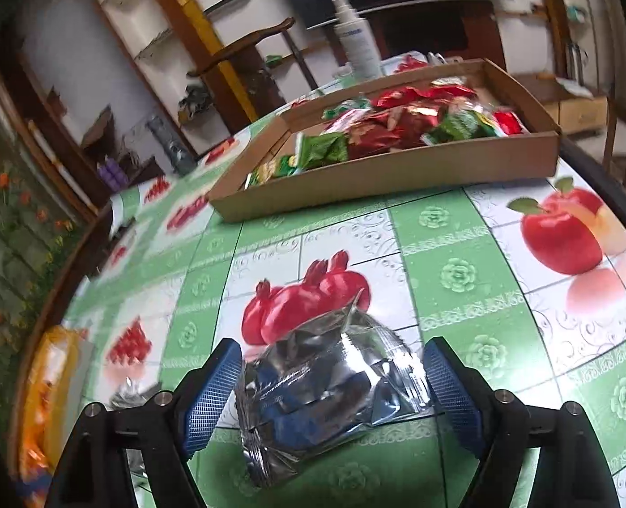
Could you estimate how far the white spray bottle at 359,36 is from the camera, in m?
approx. 0.296 m
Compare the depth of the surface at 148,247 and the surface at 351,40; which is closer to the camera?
the surface at 351,40
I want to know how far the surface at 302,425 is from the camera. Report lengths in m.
approx. 0.096 m
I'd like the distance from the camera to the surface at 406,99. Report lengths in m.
approx. 0.275 m
